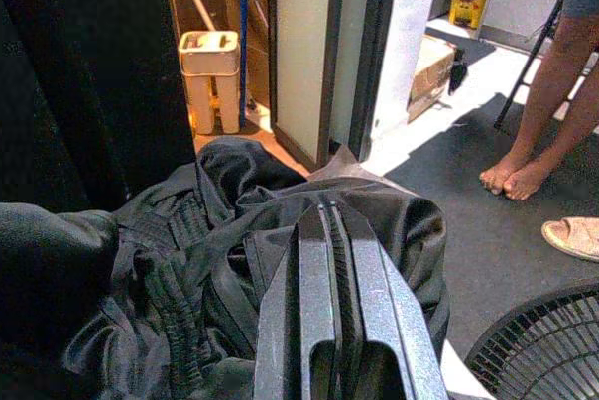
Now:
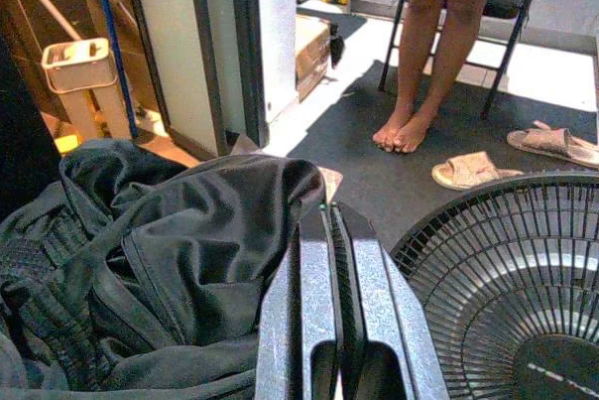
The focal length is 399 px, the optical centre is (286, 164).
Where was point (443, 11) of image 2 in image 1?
[595, 54]
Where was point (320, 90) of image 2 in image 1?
[431, 115]
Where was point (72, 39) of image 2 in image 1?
[208, 28]
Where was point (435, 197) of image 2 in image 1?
[541, 256]
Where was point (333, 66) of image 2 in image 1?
[450, 93]
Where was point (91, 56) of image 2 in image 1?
[221, 46]
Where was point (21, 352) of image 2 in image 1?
[140, 317]
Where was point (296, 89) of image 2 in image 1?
[406, 110]
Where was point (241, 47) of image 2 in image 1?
[362, 60]
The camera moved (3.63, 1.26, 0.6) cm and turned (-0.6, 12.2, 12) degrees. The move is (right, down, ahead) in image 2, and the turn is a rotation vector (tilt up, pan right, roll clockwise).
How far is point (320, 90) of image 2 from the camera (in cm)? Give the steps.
In image 1: (431, 115)
Lens distortion: small
Corrected for the turn = (431, 115) rotated by (0.6, -12.2, -12) degrees = (328, 94)
Disparity in x = 328 - 320 = 8 px, too small to triangulate
Estimated depth ~ 159.0 cm
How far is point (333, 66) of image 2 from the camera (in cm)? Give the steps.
In image 1: (450, 93)
Lens distortion: small
Corrected for the turn = (450, 93) rotated by (0.6, -12.2, -12) degrees = (341, 71)
Disparity in x = 341 - 333 = 8 px, too small to triangulate
Estimated depth ~ 162.4 cm
